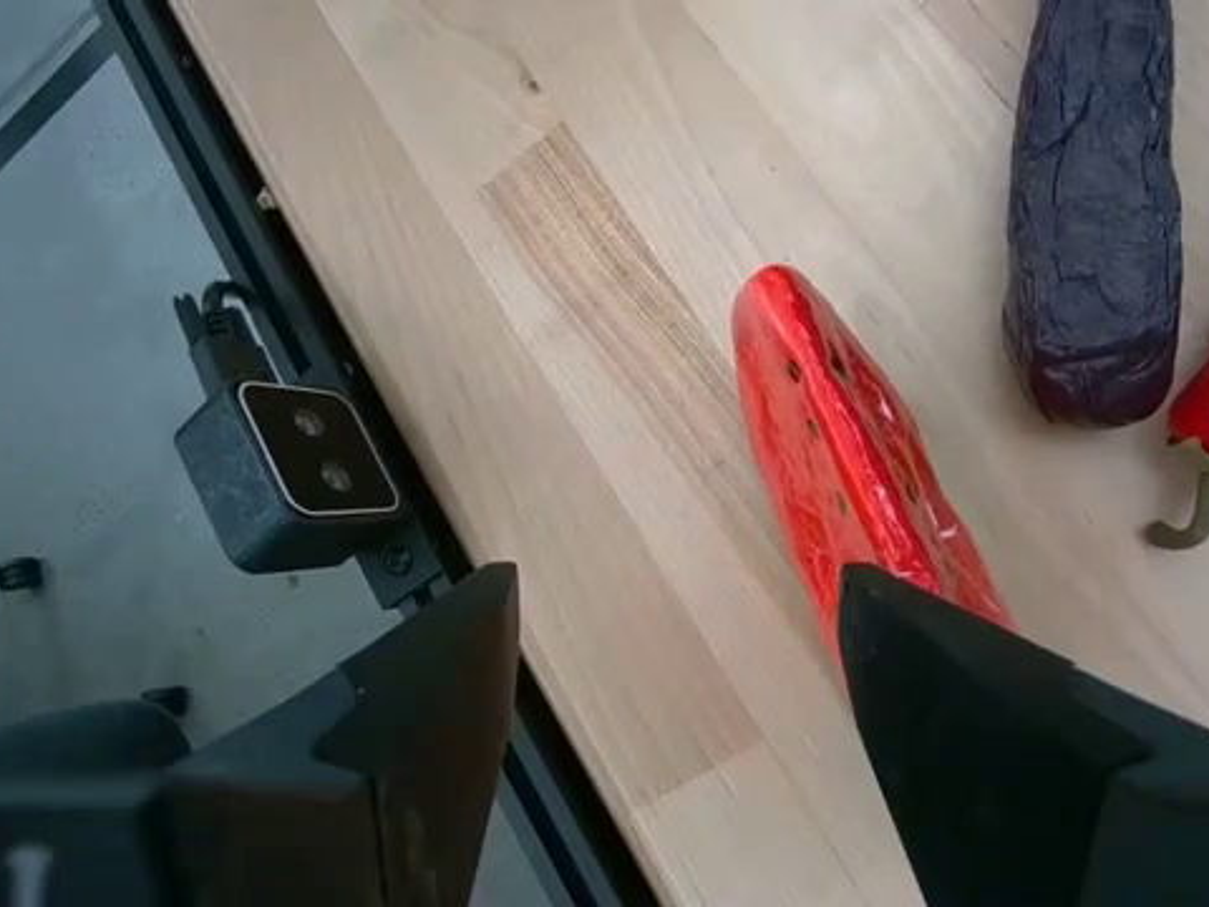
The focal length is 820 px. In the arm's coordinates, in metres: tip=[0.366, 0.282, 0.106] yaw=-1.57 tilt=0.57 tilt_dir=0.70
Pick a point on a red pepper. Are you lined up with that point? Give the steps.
Red pepper: at (865, 512)
Going straight down, the gripper lands at: (804, 555)
Gap right in the picture: about 0.017 m
Gap up in the picture: about 0.010 m
Picture right, in the arm's axes = (cos(yaw), sin(yaw)) = (cos(-1.57), sin(-1.57)) = (0.001, -1.000)
Picture up, in the arm's axes = (-sin(yaw), cos(yaw)) = (1.000, 0.001)
Move = gap right * picture right + gap up * picture up = 0.017 * (0.001, -1.000) + 0.010 * (1.000, 0.001) = (0.010, -0.017) m
Goal = tip + move = (0.366, 0.282) + (0.010, -0.017) = (0.376, 0.265) m
Distance to move = sqrt(0.010^2 + (-0.017)^2) = 0.01972 m
Lined up (within 0.02 m)? 0.01972 < 0.02, so yes
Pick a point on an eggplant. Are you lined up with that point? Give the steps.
Eggplant: at (1096, 202)
Going straight down, the gripper lands at: (804, 555)
Gap right in the picture: about 0.062 m
Gap up in the picture: about 0.075 m
Picture right, in the arm's axes = (cos(yaw), sin(yaw)) = (cos(-1.57), sin(-1.57)) = (0.001, -1.000)
Picture up, in the arm's axes = (-sin(yaw), cos(yaw)) = (1.000, 0.001)
Move = gap right * picture right + gap up * picture up = 0.062 * (0.001, -1.000) + 0.075 * (1.000, 0.001) = (0.075, -0.062) m
Goal = tip + move = (0.366, 0.282) + (0.075, -0.062) = (0.441, 0.220) m
Distance to move = sqrt(0.075^2 + (-0.062)^2) = 0.097 m
Lined up (within 0.02 m)? 0.097 >= 0.02, so no
